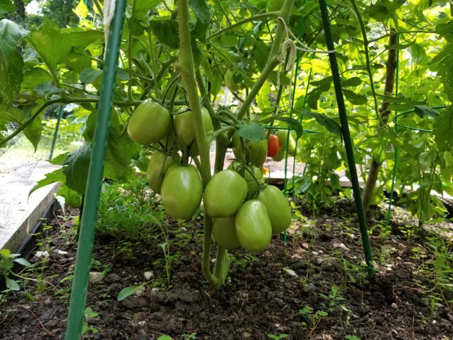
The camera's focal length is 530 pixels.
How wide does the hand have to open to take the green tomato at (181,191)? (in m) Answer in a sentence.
Edge to edge, the green tomato at (181,191) spans 0.053 meters.
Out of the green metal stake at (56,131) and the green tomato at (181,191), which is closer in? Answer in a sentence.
Measured from the camera, the closer of the green metal stake at (56,131) and the green tomato at (181,191) is the green tomato.
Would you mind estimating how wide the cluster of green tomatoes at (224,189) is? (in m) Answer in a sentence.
The cluster of green tomatoes at (224,189) has a width of 0.242 meters.
